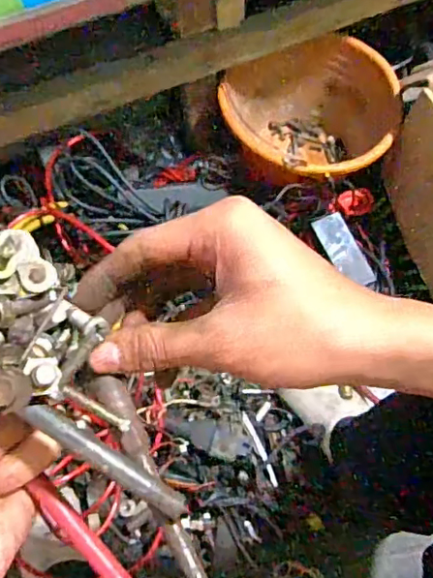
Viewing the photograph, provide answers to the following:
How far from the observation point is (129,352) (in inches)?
9.15

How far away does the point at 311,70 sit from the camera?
2.855 feet

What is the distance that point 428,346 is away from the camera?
222 millimetres

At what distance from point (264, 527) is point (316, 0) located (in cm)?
69.5

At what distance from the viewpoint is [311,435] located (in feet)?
2.32

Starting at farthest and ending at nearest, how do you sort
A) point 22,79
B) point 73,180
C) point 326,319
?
point 73,180, point 22,79, point 326,319

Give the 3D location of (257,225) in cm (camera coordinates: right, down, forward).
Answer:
(1.7, -2.7, 22.9)

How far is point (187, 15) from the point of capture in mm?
654

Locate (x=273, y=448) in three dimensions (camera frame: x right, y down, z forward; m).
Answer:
(0.071, 0.199, 0.689)

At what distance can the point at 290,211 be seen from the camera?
2.387 feet

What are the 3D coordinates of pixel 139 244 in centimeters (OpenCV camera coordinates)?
(-3.4, -2.0, 24.5)

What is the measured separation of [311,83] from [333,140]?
9.9cm

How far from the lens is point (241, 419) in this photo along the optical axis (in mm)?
694

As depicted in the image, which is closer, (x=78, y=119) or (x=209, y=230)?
(x=209, y=230)

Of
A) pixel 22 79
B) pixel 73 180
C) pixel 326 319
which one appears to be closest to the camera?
pixel 326 319

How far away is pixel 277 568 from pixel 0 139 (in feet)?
2.07

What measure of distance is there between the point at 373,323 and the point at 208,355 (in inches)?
2.67

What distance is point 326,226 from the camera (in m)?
0.76

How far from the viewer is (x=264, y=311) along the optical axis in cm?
21.9

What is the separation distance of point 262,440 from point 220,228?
512 millimetres

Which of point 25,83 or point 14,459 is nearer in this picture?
point 14,459

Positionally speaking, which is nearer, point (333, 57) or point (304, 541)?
point (304, 541)

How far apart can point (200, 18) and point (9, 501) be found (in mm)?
598
